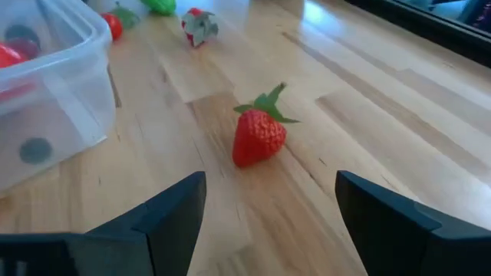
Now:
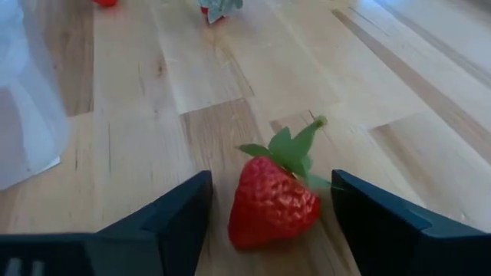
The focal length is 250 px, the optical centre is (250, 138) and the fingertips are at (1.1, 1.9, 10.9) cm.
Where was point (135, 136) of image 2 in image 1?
[157, 118]
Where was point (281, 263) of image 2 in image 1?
[268, 173]
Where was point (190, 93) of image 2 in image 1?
[190, 90]
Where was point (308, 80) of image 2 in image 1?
[270, 75]
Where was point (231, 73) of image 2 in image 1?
[216, 76]
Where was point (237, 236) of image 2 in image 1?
[238, 157]
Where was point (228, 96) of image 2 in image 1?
[217, 90]
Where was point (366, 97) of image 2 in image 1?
[309, 82]
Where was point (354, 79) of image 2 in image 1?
[300, 73]
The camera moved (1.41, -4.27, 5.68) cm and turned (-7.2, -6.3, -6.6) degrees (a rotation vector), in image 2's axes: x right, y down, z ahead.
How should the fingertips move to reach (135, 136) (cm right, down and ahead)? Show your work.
In image 1: (157, 118)
Lens distortion: small
With the camera's turn undone = (157, 118) rotated by (7.2, 6.3, 6.6) degrees = (190, 78)
Shift in y = 78 - 136 = -58 px
Pixels from centre = 78 - 138 = -60 px
Depth = (focal length × move down - pixels from centre × move ahead) / shift = (250 × (-4.27) - (-60) × 5.68) / (-58) = (-1067.5 - (-340.8)) / (-58) = -726.7 / (-58) = 12.5 cm
Right of the camera = (x - centre x) × depth / focal length = (135 - 250) × 12.5 / 250 = -5.8 cm
Down from the camera = (y - centre y) × depth / focal length = (136 - 138) × 12.5 / 250 = -0.1 cm
From the fingertips = (right, down, depth) - fingertips = (-5.8, -0.1, 12.5) - (1.1, 1.9, 10.9) = (-6.9, -2.0, 1.6) cm
Between the fingers? no
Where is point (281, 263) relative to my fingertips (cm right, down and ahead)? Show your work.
In image 1: (268, 173)
Lens distortion: small
With the camera's turn undone = (268, 173) rotated by (7.2, 6.3, 6.6) degrees = (293, 145)
Shift in y = 145 - 263 = -118 px
Pixels from centre = 145 - 138 = 7 px
Depth = (focal length × move down - pixels from centre × move ahead) / shift = (250 × (-4.27) - 7 × 5.68) / (-118) = (-1067.5 - 39.76) / (-118) = -1107.26 / (-118) = 9.4 cm
Right of the camera = (x - centre x) × depth / focal length = (281 - 250) × 9.4 / 250 = 1.2 cm
Down from the camera = (y - centre y) × depth / focal length = (263 - 138) × 9.4 / 250 = 4.7 cm
From the fingertips = (right, down, depth) - fingertips = (1.2, 4.7, 9.4) - (1.1, 1.9, 10.9) = (0.1, 2.8, -1.5) cm
Between the fingers? no
